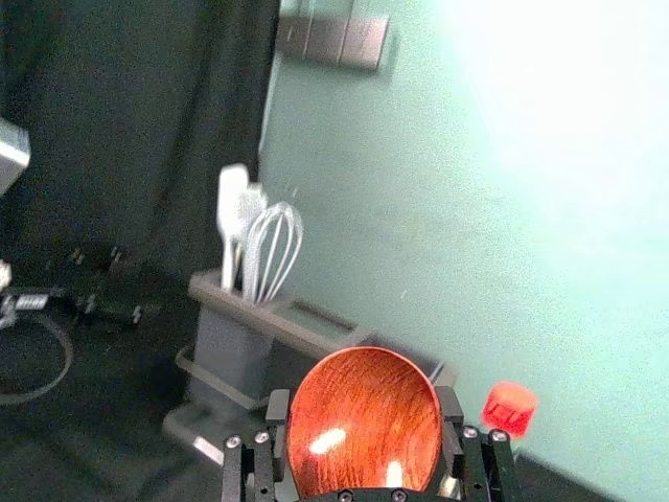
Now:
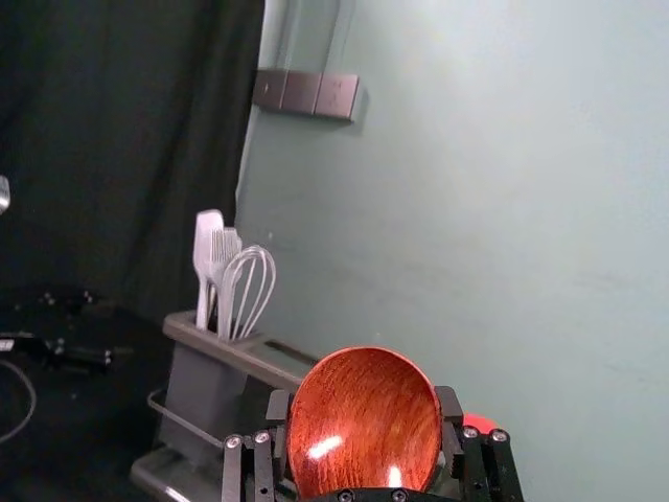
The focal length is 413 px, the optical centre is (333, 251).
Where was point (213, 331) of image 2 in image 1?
[239, 290]
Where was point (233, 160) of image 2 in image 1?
[256, 114]
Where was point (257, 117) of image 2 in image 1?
[280, 67]
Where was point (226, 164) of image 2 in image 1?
[248, 118]
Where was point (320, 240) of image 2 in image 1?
[345, 197]
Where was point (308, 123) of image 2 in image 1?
[334, 73]
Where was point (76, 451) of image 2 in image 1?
[110, 404]
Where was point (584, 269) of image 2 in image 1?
[627, 229]
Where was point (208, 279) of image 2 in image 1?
[233, 239]
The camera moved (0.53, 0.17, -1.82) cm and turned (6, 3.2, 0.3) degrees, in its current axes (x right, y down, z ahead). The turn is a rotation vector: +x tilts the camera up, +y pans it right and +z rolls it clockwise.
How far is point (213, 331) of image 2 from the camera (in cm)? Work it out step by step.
In image 1: (239, 290)
Lens distortion: small
Without the rotation = (239, 290) rotated by (-6, -3.2, -0.3) degrees = (213, 336)
Parallax in y = 336 - 331 = 5 px, too small to triangulate
Depth ≈ 38.5 cm
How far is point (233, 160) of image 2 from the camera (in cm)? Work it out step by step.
In image 1: (256, 114)
Lens distortion: small
Without the rotation = (256, 114) rotated by (-6, -3.2, -0.3) degrees = (234, 160)
Parallax in x = 234 - 233 = 1 px, too small to triangulate
Depth ≈ 97.7 cm
